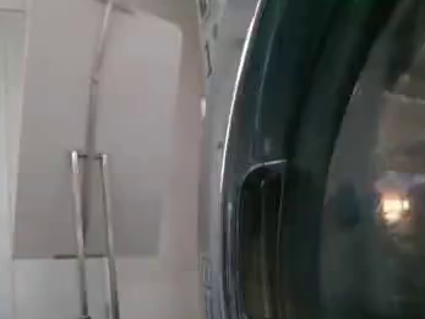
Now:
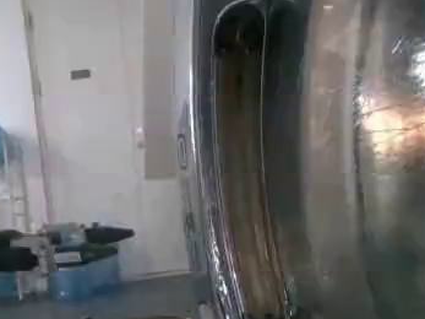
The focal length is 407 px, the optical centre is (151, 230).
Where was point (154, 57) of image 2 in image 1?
[31, 136]
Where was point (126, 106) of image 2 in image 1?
[5, 175]
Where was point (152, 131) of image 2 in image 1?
[23, 209]
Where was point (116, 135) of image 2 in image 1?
out of view
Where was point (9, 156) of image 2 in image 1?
out of view
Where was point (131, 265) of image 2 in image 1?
out of view
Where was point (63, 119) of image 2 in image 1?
out of view
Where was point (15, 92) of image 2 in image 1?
out of view
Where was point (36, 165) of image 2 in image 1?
out of view
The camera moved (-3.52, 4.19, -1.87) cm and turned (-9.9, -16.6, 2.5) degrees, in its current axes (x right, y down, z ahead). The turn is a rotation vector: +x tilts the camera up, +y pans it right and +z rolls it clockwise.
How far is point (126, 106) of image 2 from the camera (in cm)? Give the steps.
In image 1: (5, 175)
Lens distortion: small
Corrected for the turn = (5, 175) rotated by (9.9, 16.6, -2.5) degrees = (122, 110)
Shift in x = 122 - 126 = -4 px, too small to triangulate
Depth ≈ 330.1 cm
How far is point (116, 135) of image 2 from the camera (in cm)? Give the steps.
In image 1: out of view, so can't triangulate
Depth ≈ 330.4 cm
